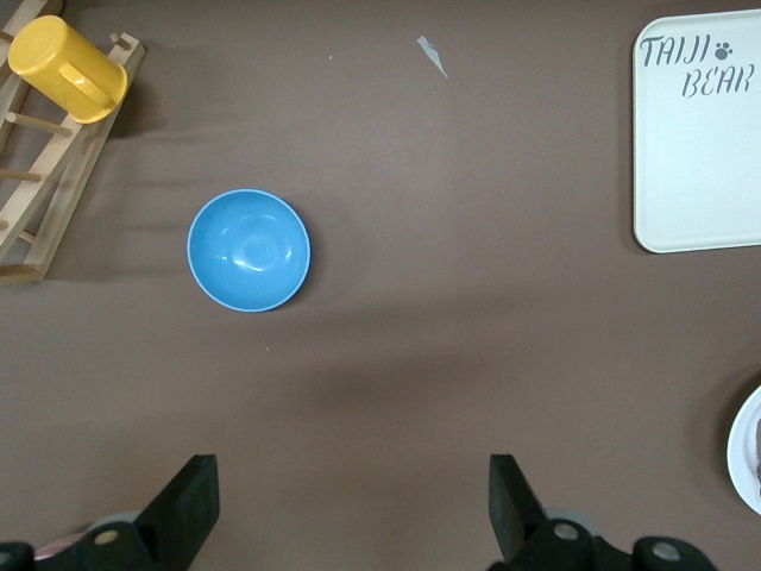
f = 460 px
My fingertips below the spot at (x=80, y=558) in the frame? No.
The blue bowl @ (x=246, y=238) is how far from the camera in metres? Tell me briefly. Depth: 0.54 m.
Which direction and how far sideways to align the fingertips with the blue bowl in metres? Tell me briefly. Best guess: 0.15 m to the left.
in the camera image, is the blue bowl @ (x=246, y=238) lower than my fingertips No.
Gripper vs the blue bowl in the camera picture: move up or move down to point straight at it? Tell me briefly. Shift up, then it points at the blue bowl.
